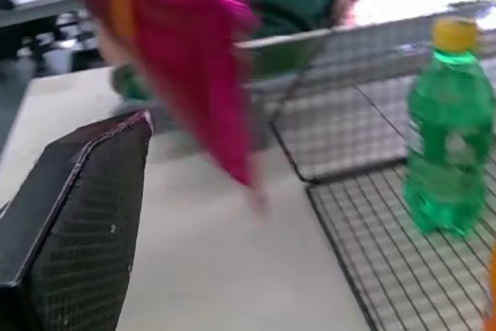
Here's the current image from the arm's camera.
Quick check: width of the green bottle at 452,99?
roughly 5.2cm
